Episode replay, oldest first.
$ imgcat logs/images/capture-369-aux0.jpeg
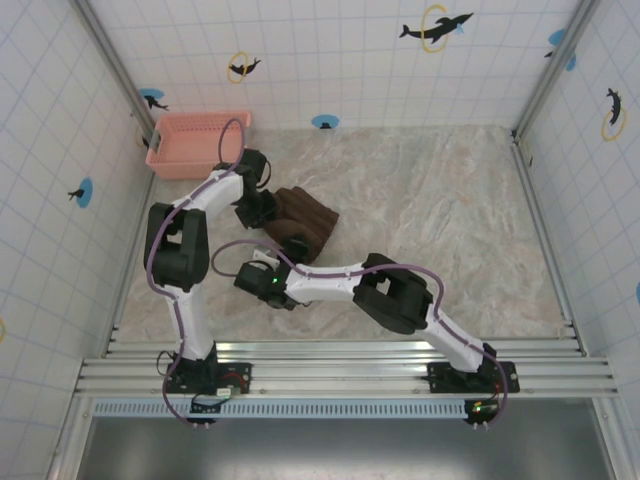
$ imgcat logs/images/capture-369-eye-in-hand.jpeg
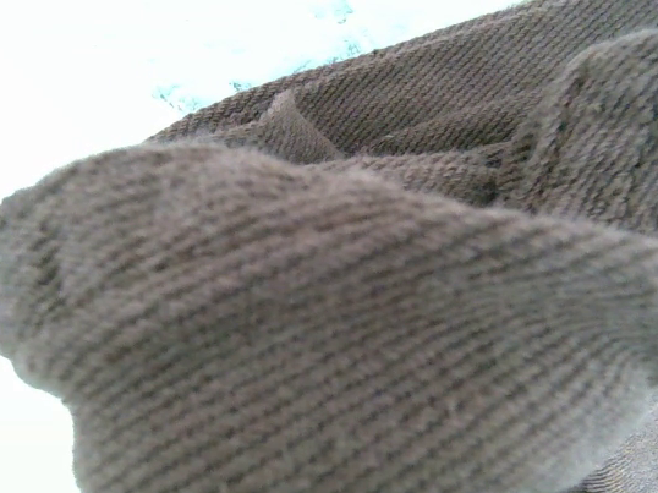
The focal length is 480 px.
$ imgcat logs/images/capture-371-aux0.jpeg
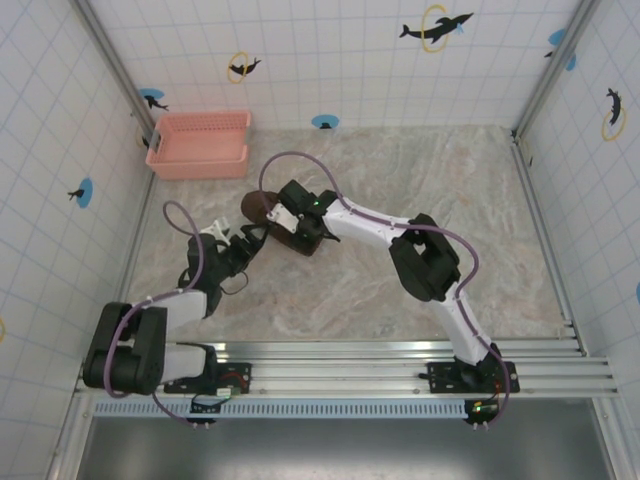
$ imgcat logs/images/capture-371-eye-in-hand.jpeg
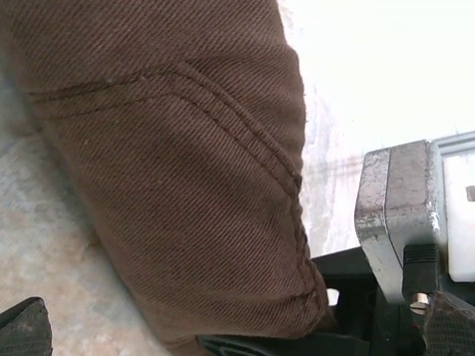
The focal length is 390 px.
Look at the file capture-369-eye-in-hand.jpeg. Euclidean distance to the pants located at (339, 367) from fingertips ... 1.9 inches.
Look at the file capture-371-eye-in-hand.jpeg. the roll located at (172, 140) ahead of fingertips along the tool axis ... 1.9 inches.
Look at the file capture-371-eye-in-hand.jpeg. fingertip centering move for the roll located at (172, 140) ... Left by 0.8 inches; up by 1.1 inches.
